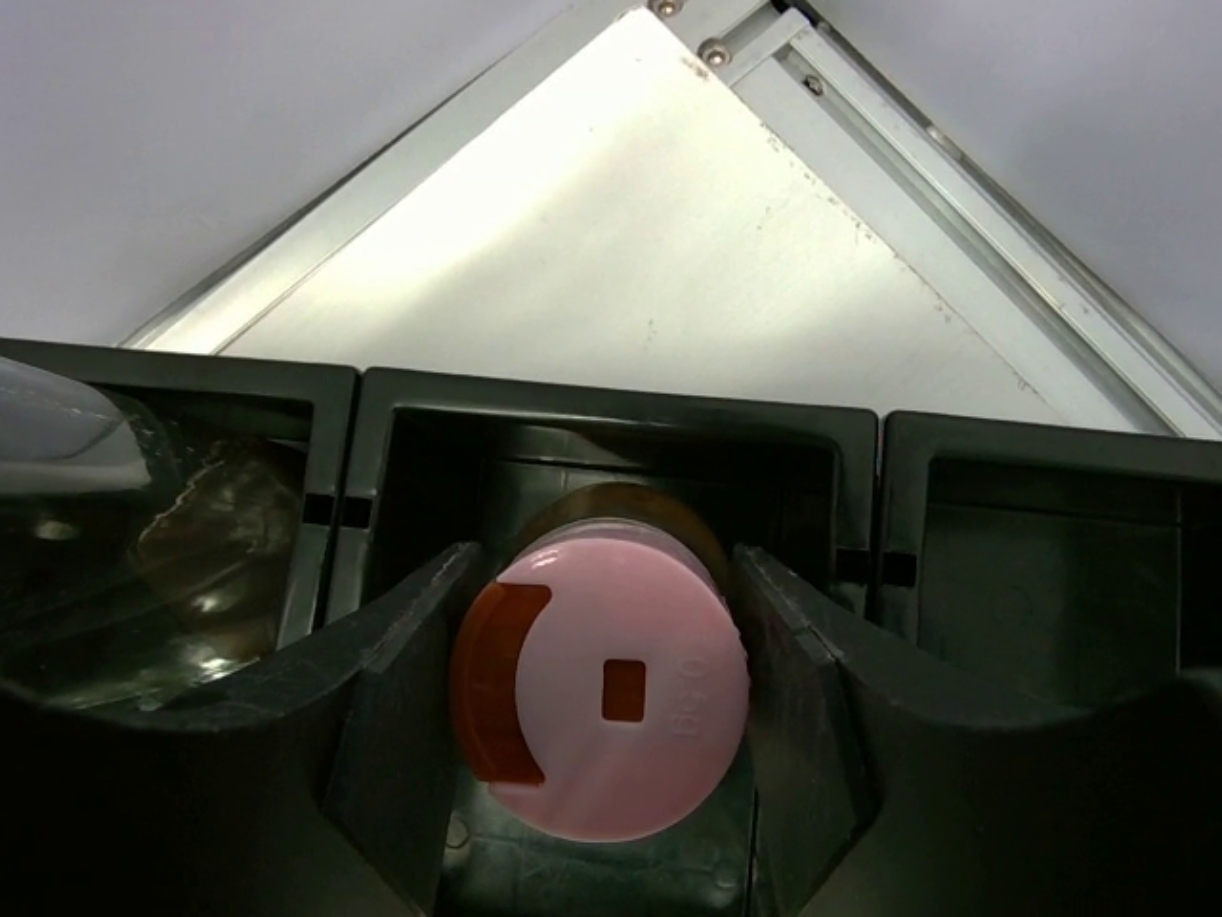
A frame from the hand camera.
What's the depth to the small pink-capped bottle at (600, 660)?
About 11.2cm
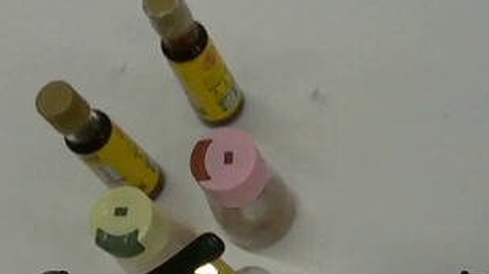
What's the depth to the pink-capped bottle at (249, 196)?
About 42.9cm
